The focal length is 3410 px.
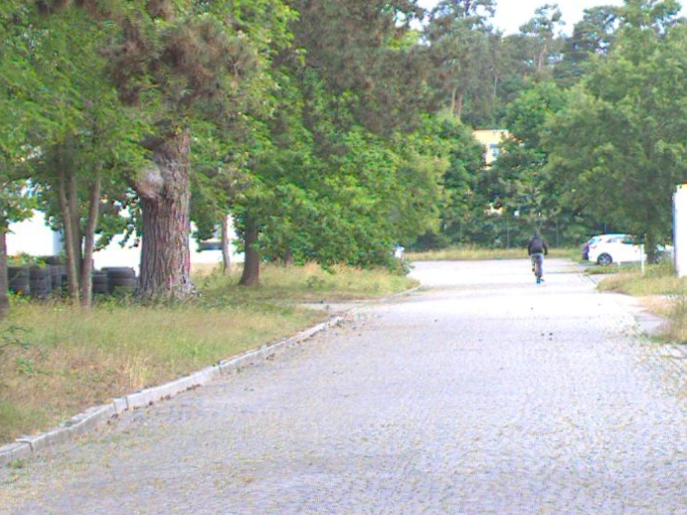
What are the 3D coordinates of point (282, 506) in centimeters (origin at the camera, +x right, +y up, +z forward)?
(-35, -143, 1971)

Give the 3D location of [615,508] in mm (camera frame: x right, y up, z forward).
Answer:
(1542, -1414, 19263)

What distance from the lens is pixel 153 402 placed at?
3312 centimetres

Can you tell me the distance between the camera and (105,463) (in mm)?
24823

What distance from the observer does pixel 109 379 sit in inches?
1337

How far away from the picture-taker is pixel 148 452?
26214 mm

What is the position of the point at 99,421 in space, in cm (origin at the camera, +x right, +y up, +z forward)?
(-212, -141, 2983)

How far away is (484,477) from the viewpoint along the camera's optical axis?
21393 mm

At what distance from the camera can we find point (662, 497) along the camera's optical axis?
20106 mm

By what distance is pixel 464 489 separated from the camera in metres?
20.6

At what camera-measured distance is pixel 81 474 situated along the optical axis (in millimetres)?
23829

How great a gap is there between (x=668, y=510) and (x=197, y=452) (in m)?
7.37

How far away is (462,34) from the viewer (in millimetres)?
66377
